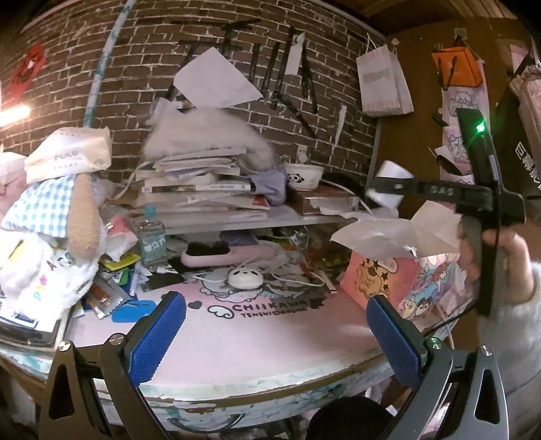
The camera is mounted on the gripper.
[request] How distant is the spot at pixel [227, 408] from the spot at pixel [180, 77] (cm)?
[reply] 86.7
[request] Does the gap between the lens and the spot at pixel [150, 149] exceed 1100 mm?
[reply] no
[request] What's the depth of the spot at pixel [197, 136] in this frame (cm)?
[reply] 50.9
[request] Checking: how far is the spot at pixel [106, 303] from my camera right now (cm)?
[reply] 22.2
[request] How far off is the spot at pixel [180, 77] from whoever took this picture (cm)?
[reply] 58.5
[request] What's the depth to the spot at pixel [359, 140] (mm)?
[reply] 878
